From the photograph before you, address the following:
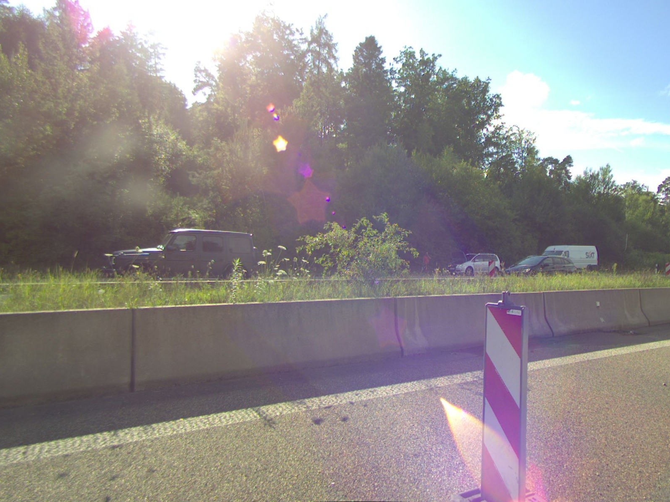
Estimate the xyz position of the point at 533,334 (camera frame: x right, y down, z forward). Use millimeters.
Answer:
(3657, 1487, 7355)

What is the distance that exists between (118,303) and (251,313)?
4.97ft

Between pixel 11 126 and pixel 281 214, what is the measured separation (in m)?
15.1

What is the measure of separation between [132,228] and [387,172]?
60.2 feet

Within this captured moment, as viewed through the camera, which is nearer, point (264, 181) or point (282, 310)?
point (282, 310)

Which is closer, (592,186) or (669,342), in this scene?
(669,342)

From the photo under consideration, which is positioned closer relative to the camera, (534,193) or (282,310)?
(282,310)

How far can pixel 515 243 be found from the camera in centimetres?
3722

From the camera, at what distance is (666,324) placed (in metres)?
8.94

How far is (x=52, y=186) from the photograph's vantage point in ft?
77.1

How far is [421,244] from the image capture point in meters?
33.1

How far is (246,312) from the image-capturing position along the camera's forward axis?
527cm

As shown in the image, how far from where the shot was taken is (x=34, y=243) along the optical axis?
22.3 metres

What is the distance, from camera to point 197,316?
4.97 meters

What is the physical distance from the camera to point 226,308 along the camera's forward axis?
16.9 ft

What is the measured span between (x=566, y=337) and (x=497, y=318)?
55.5 inches

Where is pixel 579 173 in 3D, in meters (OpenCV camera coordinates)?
(46.88, -14.22, 76.19)

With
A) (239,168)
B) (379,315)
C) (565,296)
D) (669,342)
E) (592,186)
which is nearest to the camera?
(379,315)

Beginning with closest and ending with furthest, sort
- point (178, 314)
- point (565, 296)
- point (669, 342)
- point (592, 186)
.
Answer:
point (178, 314) < point (669, 342) < point (565, 296) < point (592, 186)

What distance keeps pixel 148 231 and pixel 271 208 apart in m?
8.27

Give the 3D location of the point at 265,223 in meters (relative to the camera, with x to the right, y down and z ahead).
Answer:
(-4.79, -1.86, 28.96)

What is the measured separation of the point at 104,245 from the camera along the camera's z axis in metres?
23.3

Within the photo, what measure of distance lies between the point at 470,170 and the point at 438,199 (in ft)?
20.6
